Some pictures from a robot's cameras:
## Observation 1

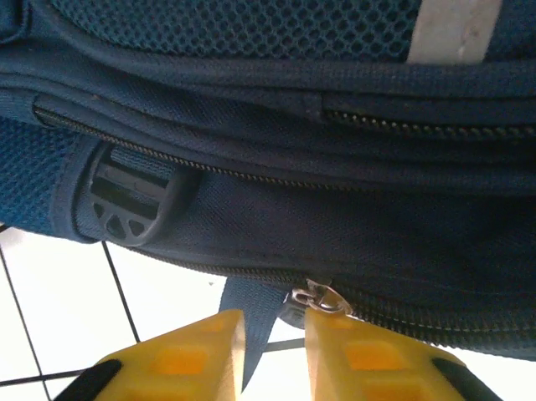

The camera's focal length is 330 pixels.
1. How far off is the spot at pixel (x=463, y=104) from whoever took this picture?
~2.4 inches.
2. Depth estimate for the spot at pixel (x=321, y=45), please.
~2.4 inches.
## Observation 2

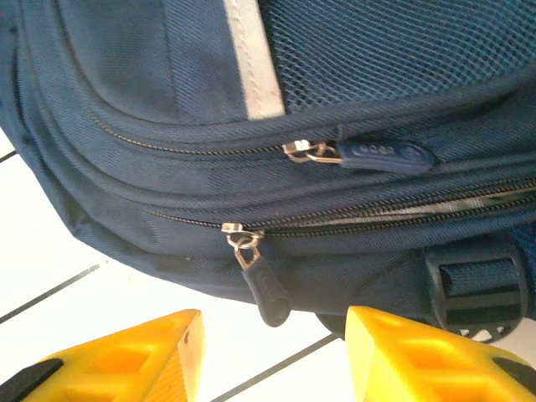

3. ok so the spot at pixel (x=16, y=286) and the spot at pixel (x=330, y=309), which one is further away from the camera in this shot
The spot at pixel (x=16, y=286).
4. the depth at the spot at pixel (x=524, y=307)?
~4.6 inches.
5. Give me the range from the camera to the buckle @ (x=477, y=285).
~4.7 inches.
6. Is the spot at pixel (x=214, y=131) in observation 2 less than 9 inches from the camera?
Yes.
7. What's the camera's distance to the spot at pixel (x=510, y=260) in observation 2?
~4.7 inches.
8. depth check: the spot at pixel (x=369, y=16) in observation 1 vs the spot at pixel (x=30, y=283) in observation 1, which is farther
The spot at pixel (x=30, y=283) in observation 1.
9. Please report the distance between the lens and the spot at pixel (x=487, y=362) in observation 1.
~4.2 inches.
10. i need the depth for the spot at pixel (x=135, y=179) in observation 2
~4.5 inches.
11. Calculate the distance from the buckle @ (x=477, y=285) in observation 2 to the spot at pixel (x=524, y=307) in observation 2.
~0.7 inches.
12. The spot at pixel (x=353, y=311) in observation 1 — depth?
~3.3 inches.
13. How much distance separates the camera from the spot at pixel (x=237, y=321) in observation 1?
~3.3 inches.
